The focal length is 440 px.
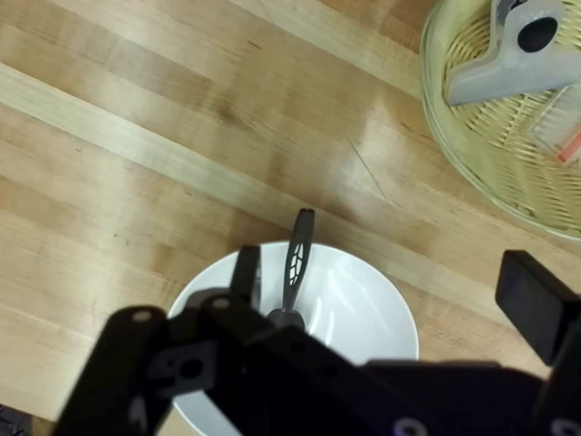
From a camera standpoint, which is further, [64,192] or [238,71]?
[64,192]

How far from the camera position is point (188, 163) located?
331 mm

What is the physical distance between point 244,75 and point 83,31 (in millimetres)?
110

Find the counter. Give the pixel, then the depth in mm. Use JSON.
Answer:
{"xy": [95, 181], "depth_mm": 336}

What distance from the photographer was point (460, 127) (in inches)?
12.15

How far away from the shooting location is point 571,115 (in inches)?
12.36

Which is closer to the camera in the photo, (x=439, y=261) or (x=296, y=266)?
(x=296, y=266)

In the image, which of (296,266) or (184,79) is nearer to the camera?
(296,266)

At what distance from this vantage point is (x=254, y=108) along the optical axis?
1.046ft

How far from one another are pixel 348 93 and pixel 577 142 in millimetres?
170

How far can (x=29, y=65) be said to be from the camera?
0.310 metres

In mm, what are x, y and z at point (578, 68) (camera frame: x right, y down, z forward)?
(186, -96, 282)

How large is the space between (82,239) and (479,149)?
0.305m

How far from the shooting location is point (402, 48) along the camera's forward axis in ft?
1.005

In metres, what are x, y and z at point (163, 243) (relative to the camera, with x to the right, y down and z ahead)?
(-0.100, 0.020, 0.352)

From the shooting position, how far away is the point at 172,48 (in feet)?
1.004

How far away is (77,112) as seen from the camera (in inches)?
12.59

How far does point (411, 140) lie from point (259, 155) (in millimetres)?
113

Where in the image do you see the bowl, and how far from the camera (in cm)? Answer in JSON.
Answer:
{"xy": [359, 297], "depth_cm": 33.1}
